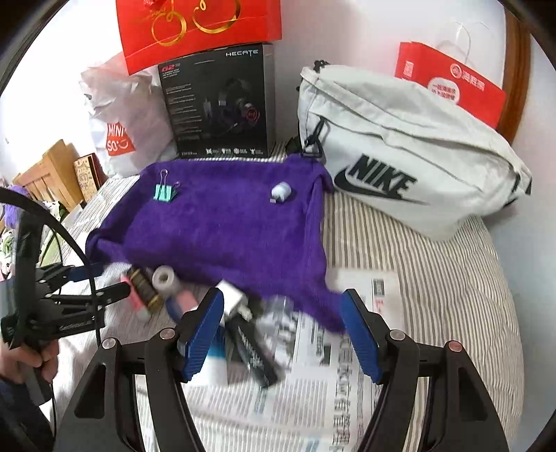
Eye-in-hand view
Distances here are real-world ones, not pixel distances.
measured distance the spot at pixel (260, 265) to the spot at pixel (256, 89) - 28.9cm.
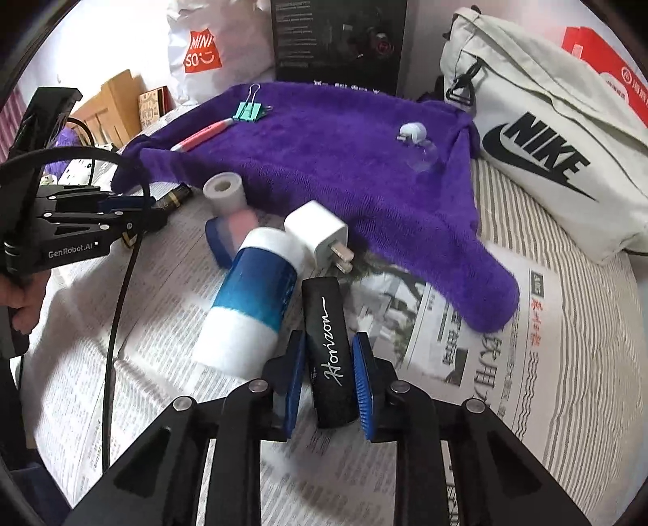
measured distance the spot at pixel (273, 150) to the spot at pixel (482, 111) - 22.7cm.
